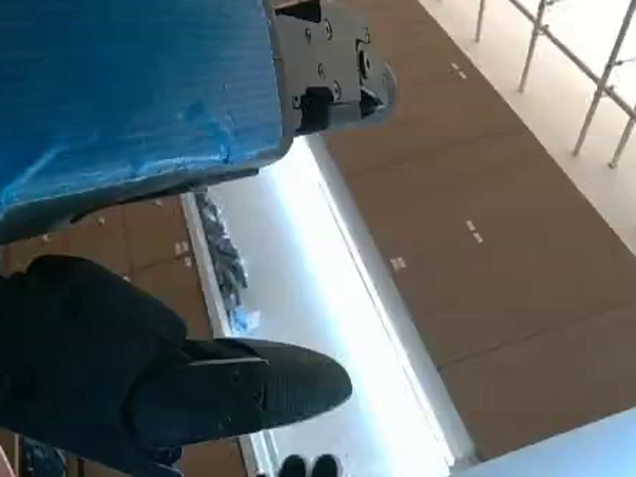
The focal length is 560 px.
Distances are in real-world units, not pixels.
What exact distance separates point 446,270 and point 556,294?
0.38m

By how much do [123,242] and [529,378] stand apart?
1.68 meters

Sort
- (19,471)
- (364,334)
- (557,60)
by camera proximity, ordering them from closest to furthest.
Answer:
(19,471) → (364,334) → (557,60)

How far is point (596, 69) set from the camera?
9.504 feet

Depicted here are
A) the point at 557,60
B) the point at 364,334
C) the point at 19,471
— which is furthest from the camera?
the point at 557,60

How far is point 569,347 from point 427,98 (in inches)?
52.69

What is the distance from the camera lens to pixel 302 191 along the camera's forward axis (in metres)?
2.79

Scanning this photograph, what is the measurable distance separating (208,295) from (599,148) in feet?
6.34

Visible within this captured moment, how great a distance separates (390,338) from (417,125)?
995 mm

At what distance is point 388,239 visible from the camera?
2192 millimetres

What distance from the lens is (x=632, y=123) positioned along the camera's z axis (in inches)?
103.65

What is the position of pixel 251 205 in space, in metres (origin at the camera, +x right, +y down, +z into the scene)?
(-0.330, -0.160, 2.786)

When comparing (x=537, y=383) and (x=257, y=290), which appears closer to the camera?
(x=537, y=383)

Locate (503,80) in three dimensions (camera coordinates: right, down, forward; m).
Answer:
(0.979, -0.830, 3.062)

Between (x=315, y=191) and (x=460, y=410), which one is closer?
(x=460, y=410)

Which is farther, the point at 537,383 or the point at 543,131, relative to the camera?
the point at 543,131

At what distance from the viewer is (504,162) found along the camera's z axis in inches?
91.26

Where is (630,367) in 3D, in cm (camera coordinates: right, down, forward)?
(95.5, 39.4, 171.4)

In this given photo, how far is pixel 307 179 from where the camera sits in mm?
2834

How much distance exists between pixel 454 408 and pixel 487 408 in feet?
0.34

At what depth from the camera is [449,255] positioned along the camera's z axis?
209.2 centimetres

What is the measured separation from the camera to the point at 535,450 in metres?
0.97

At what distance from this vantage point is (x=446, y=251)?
2.10 meters
